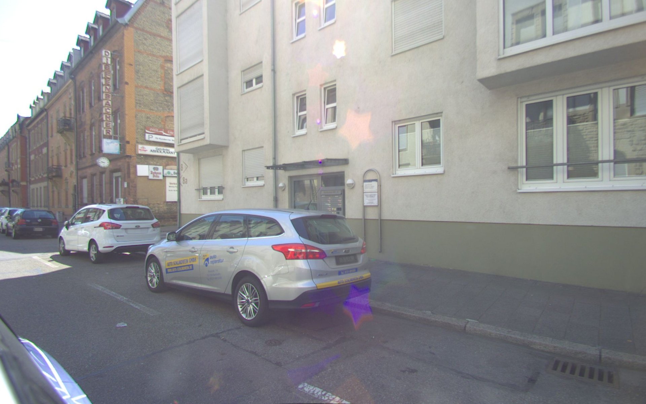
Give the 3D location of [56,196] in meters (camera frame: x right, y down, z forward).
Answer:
(-25.69, -0.43, 33.02)

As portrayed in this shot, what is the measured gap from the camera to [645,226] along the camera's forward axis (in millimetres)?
4996

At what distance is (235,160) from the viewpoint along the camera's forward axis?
12149 mm

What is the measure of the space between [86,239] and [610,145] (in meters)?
11.8

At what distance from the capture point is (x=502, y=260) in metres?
6.34

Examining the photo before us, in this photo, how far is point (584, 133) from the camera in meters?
5.59

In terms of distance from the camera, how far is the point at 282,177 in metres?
10.4

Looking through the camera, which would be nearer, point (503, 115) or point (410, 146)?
point (503, 115)

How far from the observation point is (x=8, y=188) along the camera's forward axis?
182ft

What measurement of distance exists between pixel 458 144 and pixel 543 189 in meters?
1.72

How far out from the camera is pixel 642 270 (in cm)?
503

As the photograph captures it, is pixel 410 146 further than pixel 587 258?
Yes

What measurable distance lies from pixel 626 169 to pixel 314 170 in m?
6.56

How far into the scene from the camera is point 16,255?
10595 mm

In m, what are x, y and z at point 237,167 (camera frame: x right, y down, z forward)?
(-2.90, -1.18, 12.09)

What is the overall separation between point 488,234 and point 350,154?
376 centimetres

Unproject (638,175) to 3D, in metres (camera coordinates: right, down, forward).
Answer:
(4.89, -0.37, 5.11)

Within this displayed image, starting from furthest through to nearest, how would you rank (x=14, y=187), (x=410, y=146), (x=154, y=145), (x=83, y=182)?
(x=14, y=187) > (x=83, y=182) > (x=154, y=145) > (x=410, y=146)

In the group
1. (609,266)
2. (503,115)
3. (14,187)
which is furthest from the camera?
(14,187)

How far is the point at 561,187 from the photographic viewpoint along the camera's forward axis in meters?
5.80

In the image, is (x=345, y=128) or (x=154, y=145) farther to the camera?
(x=154, y=145)

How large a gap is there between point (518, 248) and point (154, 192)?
66.6 ft

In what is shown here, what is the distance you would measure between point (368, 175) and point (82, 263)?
26.5 ft
